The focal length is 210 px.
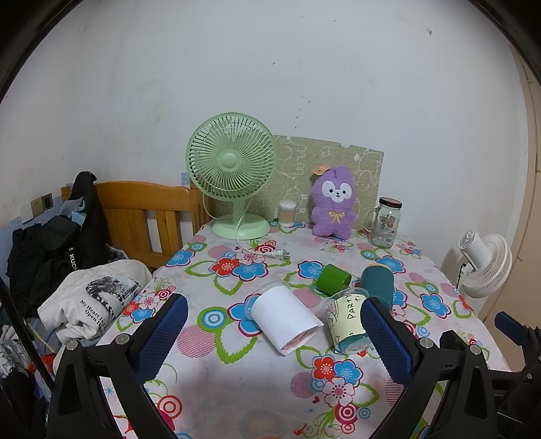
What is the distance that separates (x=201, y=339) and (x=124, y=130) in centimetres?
84.0

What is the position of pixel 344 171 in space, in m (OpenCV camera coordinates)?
(0.227, -0.203, 0.605)

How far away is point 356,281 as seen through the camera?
1.341 feet

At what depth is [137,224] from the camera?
0.732 m

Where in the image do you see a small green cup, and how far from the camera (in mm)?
(335,279), 346 mm

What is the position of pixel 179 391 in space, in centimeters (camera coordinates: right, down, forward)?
(-10.8, 18.3, 17.5)

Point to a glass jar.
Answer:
(385,223)

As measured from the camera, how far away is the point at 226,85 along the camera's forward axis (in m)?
0.542

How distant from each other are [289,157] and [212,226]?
12.89 inches

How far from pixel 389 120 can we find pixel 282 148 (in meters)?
0.387

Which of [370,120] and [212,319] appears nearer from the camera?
[212,319]

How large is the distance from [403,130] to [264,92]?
1.592 ft

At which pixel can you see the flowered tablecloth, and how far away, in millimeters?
(237, 388), 193 millimeters

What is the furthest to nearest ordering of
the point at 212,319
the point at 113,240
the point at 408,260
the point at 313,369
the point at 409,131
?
the point at 113,240 > the point at 409,131 > the point at 408,260 > the point at 212,319 > the point at 313,369

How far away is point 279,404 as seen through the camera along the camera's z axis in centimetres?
17.7

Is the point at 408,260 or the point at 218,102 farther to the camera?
the point at 218,102

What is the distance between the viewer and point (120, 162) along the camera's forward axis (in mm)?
661

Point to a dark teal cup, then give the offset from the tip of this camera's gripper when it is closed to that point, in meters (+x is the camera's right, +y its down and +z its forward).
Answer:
(379, 282), offset (0.182, 0.045, 0.185)

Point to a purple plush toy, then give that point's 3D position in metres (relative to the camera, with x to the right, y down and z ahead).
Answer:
(335, 203), at (0.181, -0.095, 0.576)

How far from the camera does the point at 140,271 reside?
0.575 metres

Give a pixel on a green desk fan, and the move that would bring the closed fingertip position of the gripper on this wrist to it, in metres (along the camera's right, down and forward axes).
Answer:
(232,176), offset (-0.091, -0.171, 0.325)

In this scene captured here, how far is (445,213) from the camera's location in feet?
2.081

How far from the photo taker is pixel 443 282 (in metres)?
0.396
